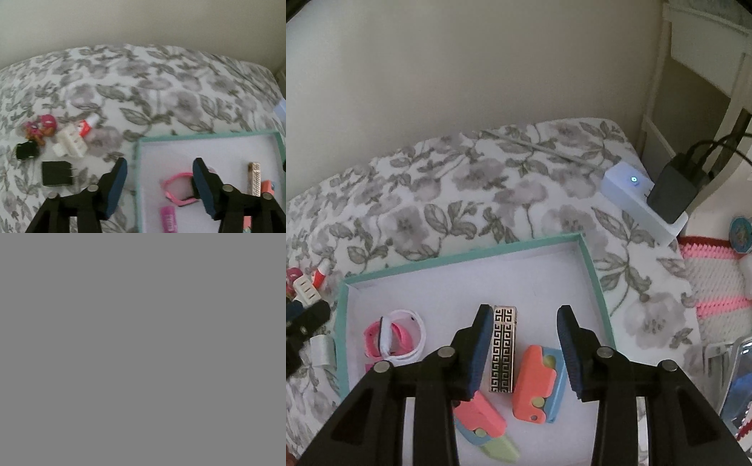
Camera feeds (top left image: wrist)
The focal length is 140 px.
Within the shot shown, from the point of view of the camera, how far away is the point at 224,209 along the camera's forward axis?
5.4cm

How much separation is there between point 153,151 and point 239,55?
0.434m

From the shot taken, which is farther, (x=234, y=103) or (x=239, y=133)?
(x=234, y=103)

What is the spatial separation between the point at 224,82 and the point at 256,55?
0.249 m

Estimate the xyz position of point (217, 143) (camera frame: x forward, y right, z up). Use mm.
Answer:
(223, 129, -46)

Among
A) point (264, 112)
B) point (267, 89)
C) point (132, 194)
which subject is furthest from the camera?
point (267, 89)

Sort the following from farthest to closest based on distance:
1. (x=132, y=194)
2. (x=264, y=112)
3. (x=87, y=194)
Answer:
1. (x=264, y=112)
2. (x=132, y=194)
3. (x=87, y=194)

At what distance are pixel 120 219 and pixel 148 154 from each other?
0.115 m

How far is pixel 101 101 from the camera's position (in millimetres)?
279

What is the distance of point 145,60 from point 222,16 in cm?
26.8

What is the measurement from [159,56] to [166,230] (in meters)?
0.368

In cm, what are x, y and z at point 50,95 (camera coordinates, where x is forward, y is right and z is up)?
(29.8, -23.1, 5.5)

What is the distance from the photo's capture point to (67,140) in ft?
0.644

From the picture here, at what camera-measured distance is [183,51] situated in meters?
0.354

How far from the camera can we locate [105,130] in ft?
0.812

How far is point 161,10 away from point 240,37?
0.857 ft

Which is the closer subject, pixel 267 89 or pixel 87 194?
pixel 87 194

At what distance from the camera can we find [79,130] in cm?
23.1

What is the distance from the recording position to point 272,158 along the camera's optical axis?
0.643 ft

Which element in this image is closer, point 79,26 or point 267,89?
point 267,89

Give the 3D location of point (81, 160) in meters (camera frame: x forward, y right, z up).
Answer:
(0.222, -0.109, -0.074)

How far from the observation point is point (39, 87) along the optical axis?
1.047ft

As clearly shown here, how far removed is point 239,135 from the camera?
8.13 inches
